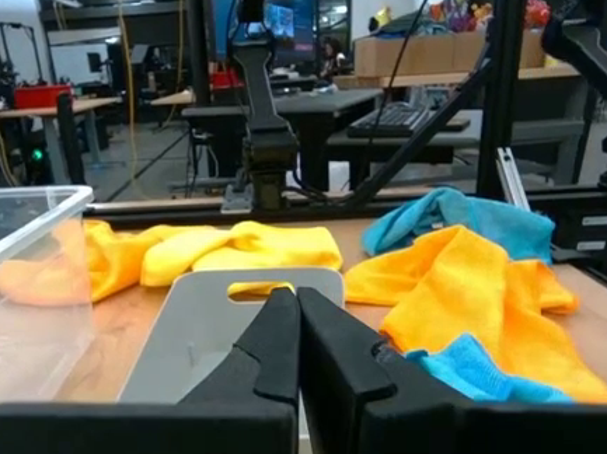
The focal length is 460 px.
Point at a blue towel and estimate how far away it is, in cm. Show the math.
Location: (519, 229)
Opposite edges: (376, 220), (553, 227)
Apparent size = sqrt((553 - 376)^2 + (227 - 220)^2) = 177 px
Physical size: about 21.2 cm
Distance = focal length * physical size / apparent size = 460 * 21.2 / 177 = 55.1 cm
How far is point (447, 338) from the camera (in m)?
0.379
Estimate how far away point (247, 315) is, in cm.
40.5
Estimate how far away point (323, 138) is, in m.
1.160
